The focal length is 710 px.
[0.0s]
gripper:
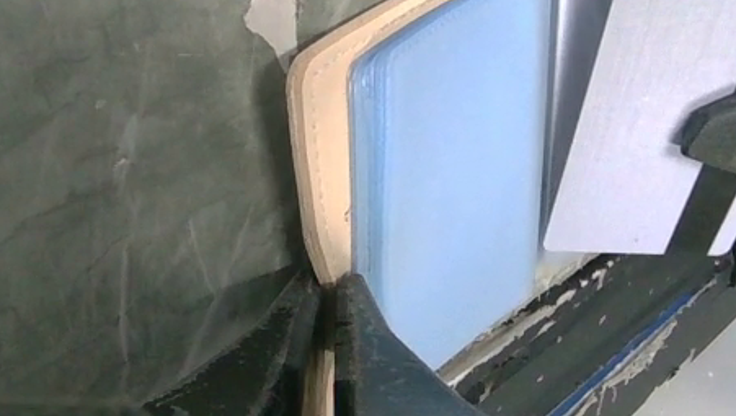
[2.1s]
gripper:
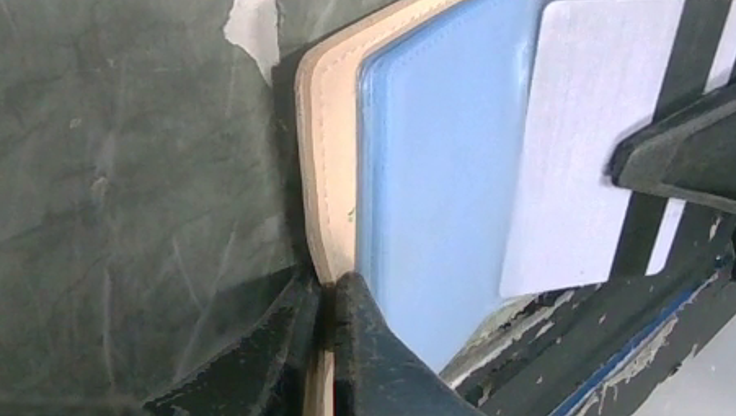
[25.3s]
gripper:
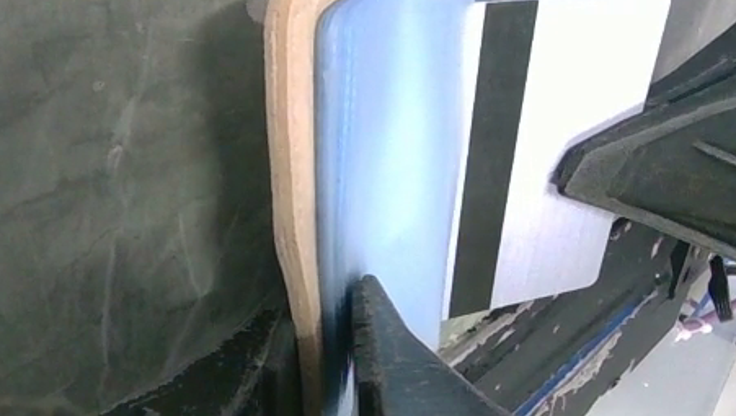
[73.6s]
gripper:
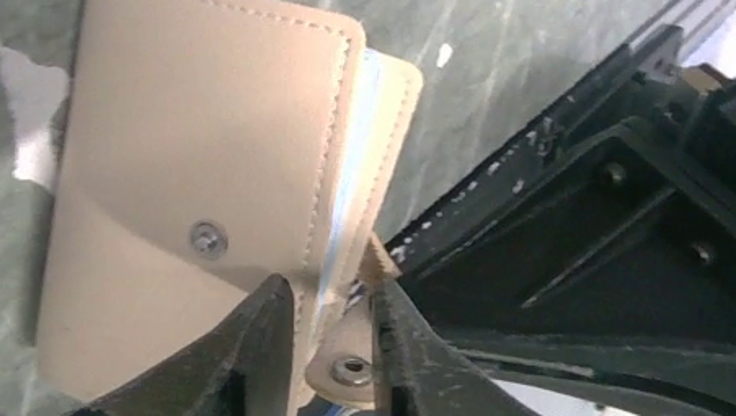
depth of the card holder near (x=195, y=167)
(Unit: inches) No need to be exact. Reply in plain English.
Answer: The camera depth at the card holder near (x=195, y=167) is 6 in.
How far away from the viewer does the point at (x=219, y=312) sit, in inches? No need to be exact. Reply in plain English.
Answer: The range from the camera to the point at (x=219, y=312) is 6 in.
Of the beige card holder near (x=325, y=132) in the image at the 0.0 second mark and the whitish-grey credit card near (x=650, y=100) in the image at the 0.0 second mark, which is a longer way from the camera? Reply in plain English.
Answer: Between the beige card holder near (x=325, y=132) in the image at the 0.0 second mark and the whitish-grey credit card near (x=650, y=100) in the image at the 0.0 second mark, the one lying at greater depth is the whitish-grey credit card.
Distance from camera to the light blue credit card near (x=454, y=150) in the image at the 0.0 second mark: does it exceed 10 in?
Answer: no
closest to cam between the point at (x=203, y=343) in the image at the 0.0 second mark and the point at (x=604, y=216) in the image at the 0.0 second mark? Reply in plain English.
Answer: Of the point at (x=203, y=343) in the image at the 0.0 second mark and the point at (x=604, y=216) in the image at the 0.0 second mark, the one in front from the camera's view is the point at (x=203, y=343) in the image at the 0.0 second mark.
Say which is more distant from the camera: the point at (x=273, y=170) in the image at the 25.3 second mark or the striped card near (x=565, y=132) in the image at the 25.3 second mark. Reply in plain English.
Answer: Looking at the point at (x=273, y=170) in the image at the 25.3 second mark and the striped card near (x=565, y=132) in the image at the 25.3 second mark, the one further back is the striped card near (x=565, y=132) in the image at the 25.3 second mark.
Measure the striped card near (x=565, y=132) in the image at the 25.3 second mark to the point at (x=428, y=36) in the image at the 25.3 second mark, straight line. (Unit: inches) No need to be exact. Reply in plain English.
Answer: Measured in 3D, the distance from the striped card near (x=565, y=132) in the image at the 25.3 second mark to the point at (x=428, y=36) in the image at the 25.3 second mark is 2 in.
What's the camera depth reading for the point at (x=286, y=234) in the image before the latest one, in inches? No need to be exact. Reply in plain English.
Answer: The point at (x=286, y=234) in the image before the latest one has a depth from the camera of 5 in.
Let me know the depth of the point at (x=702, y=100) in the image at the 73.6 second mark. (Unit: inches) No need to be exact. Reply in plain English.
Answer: In camera coordinates, the point at (x=702, y=100) in the image at the 73.6 second mark has a depth of 7 in.
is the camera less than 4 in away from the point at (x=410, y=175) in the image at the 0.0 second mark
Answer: no
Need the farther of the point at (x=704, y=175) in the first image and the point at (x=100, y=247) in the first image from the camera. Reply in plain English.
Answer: Out of the point at (x=704, y=175) in the first image and the point at (x=100, y=247) in the first image, the one further from the camera is the point at (x=704, y=175) in the first image.
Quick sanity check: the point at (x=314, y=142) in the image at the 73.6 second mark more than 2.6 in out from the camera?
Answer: yes
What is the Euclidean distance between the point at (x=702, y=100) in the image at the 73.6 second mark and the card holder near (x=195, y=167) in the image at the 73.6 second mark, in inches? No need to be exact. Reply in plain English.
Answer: Between the point at (x=702, y=100) in the image at the 73.6 second mark and the card holder near (x=195, y=167) in the image at the 73.6 second mark, the distance is 5 in.
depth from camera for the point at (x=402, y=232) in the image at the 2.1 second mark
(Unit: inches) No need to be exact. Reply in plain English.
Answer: The distance between the lens and the point at (x=402, y=232) in the image at the 2.1 second mark is 6 in.
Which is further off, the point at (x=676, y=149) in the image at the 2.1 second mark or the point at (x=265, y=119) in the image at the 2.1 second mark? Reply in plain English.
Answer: Of the point at (x=676, y=149) in the image at the 2.1 second mark and the point at (x=265, y=119) in the image at the 2.1 second mark, the one with the larger depth is the point at (x=676, y=149) in the image at the 2.1 second mark.
